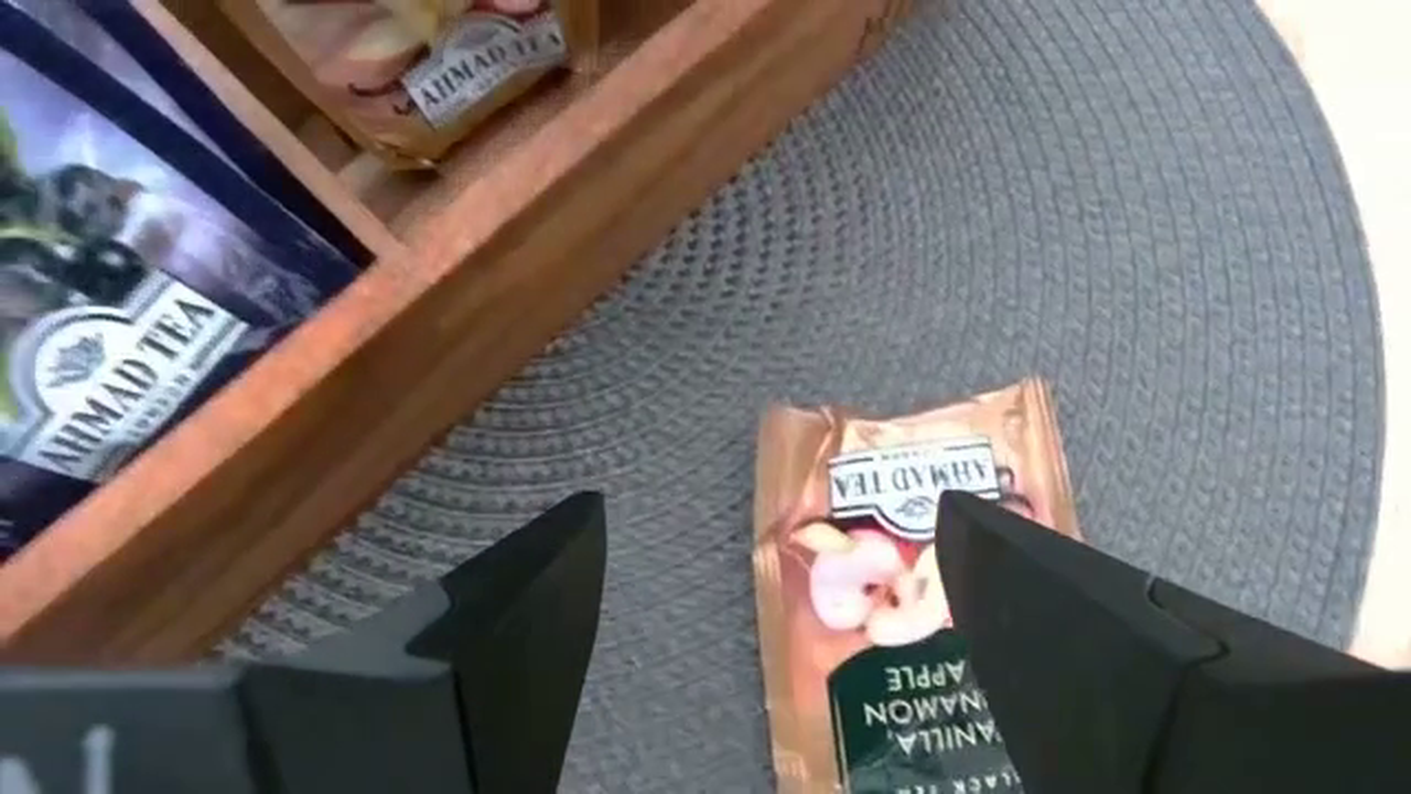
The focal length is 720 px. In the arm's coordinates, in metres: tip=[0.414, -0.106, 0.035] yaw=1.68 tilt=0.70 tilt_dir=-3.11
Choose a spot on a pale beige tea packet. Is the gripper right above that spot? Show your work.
Pale beige tea packet: at (909, 578)
Spot straight below the gripper: (754, 555)
Gap right in the picture ≈ 0.029 m
Gap up in the picture ≈ -0.005 m
Picture right, in the arm's axes = (cos(yaw), sin(yaw)) = (cos(1.68), sin(1.68)) = (-0.109, 0.994)
Picture up, in the arm's axes = (-sin(yaw), cos(yaw)) = (-0.994, -0.109)
Move = gap right × picture right + gap up × picture up = 0.029 × (-0.109, 0.994) + (-0.005) × (-0.994, -0.109) = (0.002, 0.029) m
Goal = tip + move = (0.414, -0.106) + (0.002, 0.029) = (0.416, -0.077) m
Length of the move = √(0.002² + 0.029²) = 0.029 m
Lined up (within 0.02 m)? 0.029 ≥ 0.02, so no
